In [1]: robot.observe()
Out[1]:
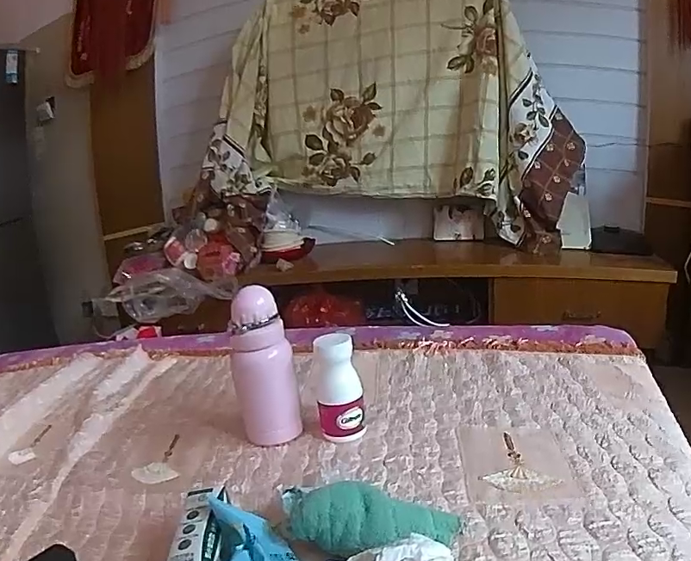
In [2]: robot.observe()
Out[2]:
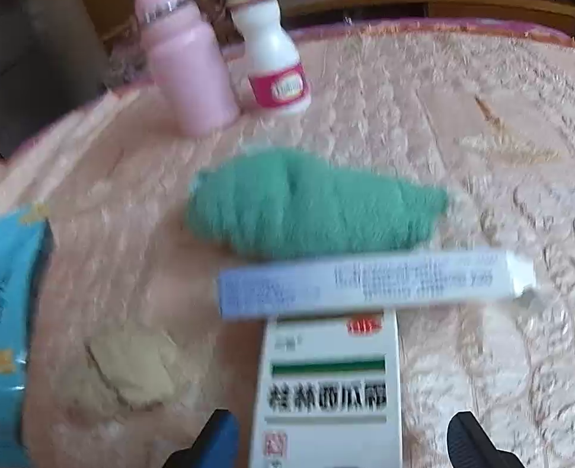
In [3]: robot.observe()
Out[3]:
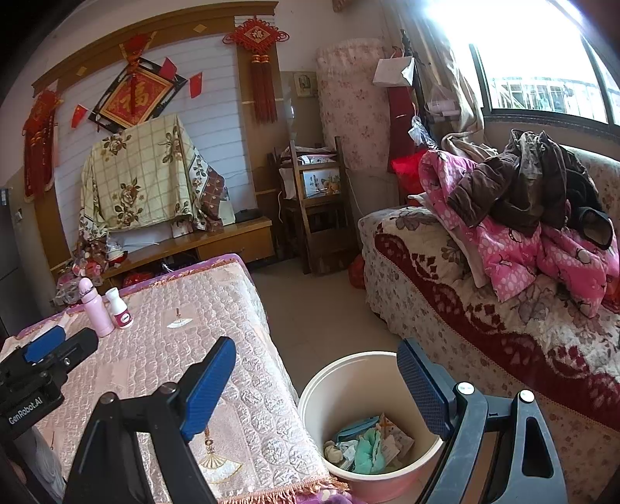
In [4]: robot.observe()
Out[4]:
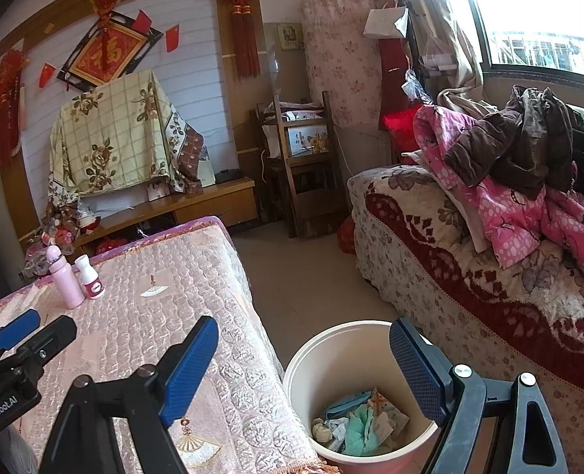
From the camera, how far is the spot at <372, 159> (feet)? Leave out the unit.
5.1
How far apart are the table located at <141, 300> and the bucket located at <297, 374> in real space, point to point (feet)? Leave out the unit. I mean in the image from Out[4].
1.2
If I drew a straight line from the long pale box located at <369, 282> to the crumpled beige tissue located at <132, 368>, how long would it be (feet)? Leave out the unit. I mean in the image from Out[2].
0.3
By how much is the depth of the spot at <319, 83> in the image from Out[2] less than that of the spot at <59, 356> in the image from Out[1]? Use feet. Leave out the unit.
2.2
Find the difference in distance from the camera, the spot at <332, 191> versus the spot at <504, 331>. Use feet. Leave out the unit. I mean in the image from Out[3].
3.8
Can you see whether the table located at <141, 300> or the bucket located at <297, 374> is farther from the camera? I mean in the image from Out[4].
table
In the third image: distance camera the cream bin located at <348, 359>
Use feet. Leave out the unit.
1.5
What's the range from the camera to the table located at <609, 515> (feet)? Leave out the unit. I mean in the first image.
1.2
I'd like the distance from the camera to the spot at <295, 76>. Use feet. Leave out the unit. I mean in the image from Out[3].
5.0
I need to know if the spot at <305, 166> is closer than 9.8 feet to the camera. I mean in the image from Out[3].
Yes.
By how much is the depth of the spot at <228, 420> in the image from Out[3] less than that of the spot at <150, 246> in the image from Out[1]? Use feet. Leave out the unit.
5.0
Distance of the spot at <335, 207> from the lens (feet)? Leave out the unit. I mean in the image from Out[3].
5.3
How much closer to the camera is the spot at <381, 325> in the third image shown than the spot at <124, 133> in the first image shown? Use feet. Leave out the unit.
3.0
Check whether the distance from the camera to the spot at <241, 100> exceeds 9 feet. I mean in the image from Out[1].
No.
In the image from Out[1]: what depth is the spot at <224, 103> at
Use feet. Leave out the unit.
5.5
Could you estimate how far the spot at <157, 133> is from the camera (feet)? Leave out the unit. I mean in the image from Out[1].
6.3
